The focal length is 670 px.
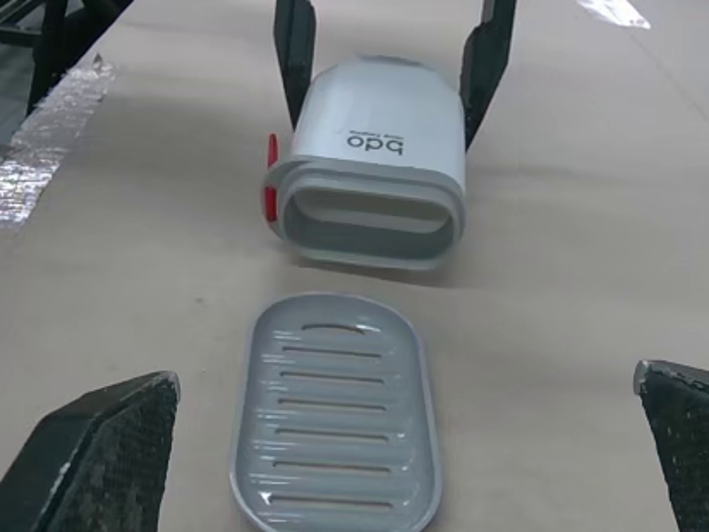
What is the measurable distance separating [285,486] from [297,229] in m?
0.10

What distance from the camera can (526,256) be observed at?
0.28 m

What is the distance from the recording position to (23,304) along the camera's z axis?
0.21m

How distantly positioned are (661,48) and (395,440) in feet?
1.67

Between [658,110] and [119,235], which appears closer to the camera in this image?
[119,235]

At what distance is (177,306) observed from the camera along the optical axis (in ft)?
0.74

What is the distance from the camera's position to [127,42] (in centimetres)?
40.8

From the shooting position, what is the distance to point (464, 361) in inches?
8.72

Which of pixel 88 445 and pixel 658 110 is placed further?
pixel 658 110

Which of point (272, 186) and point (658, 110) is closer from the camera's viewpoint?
point (272, 186)

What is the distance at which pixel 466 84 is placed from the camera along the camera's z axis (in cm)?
27.3

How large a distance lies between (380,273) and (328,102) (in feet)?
0.21

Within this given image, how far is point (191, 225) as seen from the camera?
265mm

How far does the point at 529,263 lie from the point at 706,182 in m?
0.16

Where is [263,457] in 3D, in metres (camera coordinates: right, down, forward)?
(-0.024, 0.051, 0.176)

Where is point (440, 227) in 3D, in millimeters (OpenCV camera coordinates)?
(31, -14, 246)

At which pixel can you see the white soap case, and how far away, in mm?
(375, 184), 230 mm

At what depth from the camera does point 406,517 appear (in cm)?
16.6
